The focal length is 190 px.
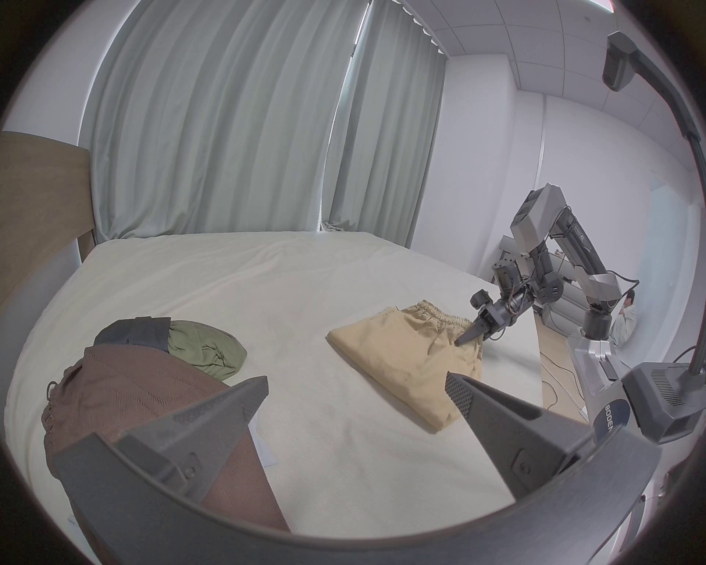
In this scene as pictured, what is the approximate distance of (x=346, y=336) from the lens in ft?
1.145

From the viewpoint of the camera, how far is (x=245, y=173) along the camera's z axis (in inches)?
36.59

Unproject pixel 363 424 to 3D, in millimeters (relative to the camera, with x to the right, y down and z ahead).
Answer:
(14, 195, 225)

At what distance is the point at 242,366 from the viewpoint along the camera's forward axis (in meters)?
0.264

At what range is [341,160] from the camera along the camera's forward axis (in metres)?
1.289

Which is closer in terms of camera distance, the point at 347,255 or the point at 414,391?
the point at 414,391

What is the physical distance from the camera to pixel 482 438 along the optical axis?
55mm

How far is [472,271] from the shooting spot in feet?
6.946

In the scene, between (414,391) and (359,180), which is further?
(359,180)

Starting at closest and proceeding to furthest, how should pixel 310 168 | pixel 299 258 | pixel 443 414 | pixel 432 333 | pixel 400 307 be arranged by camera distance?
1. pixel 443 414
2. pixel 432 333
3. pixel 400 307
4. pixel 299 258
5. pixel 310 168

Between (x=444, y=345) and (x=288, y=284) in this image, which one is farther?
(x=288, y=284)

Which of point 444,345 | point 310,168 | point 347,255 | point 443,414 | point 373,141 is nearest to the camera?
point 443,414

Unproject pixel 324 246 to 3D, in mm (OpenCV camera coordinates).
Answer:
(-154, -195, 1018)

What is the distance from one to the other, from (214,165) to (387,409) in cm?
128.5

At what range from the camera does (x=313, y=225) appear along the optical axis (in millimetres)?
1412

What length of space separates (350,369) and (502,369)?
1.199ft

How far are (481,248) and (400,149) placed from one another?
4.816 feet

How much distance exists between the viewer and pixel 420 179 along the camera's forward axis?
6.428 feet

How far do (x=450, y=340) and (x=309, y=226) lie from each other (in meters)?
1.288

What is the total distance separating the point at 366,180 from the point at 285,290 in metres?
1.400

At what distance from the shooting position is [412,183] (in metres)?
1.935

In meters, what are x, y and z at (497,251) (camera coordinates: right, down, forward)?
(1.806, -0.393, 2.018)

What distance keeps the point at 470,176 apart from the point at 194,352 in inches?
98.99
